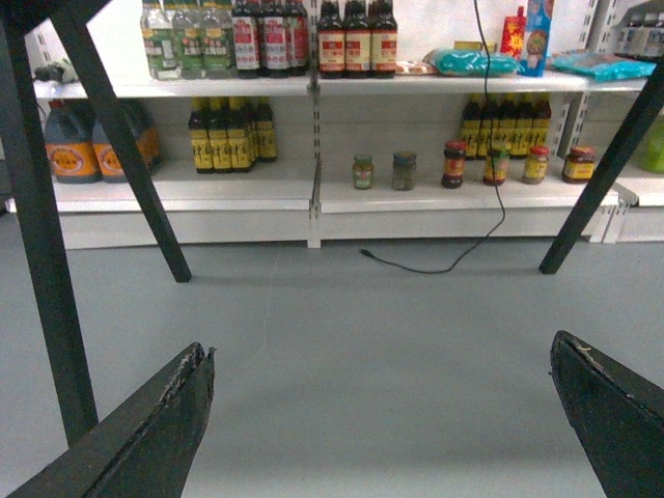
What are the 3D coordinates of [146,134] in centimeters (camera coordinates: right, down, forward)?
(-64.1, -40.5, 139.7)

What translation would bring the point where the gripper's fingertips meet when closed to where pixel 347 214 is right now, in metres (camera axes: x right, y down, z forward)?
(0.016, -0.147, 1.162)

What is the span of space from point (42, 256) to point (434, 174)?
3.784 ft

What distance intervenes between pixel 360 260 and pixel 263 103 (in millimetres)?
661

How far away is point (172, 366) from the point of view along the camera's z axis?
87 mm

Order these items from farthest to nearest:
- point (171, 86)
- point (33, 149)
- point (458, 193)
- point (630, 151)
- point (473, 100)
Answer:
1. point (473, 100)
2. point (458, 193)
3. point (171, 86)
4. point (630, 151)
5. point (33, 149)

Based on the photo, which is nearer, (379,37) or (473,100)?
(379,37)

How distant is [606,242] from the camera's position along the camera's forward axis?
4.466ft

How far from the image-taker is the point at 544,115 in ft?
4.797

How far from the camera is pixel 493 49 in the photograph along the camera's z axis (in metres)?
1.406

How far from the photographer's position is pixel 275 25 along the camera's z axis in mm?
1142

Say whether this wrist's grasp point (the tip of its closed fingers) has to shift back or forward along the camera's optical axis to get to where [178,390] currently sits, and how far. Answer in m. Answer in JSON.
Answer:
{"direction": "back", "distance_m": 0.018}

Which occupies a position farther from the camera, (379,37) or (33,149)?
(379,37)

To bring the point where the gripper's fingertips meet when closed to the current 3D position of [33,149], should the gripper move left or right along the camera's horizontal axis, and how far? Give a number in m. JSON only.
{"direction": "left", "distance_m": 0.392}

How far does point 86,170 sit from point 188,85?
0.503m

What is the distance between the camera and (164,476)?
79mm

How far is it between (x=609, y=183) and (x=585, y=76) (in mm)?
377

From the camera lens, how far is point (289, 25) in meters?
1.170

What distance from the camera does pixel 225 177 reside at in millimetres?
1394

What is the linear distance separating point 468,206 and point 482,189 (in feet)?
0.348

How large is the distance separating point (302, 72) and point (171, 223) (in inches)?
23.74

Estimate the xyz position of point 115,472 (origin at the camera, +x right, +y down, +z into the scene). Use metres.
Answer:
(-0.034, 0.034, 0.064)

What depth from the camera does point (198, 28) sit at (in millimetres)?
1124

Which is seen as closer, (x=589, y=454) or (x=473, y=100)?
(x=589, y=454)

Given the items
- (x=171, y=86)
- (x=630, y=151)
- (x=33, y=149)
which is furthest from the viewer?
(x=171, y=86)

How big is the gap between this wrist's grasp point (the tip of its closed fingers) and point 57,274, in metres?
0.632

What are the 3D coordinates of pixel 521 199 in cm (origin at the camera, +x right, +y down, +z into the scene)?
(54.6, -16.7, 124.6)
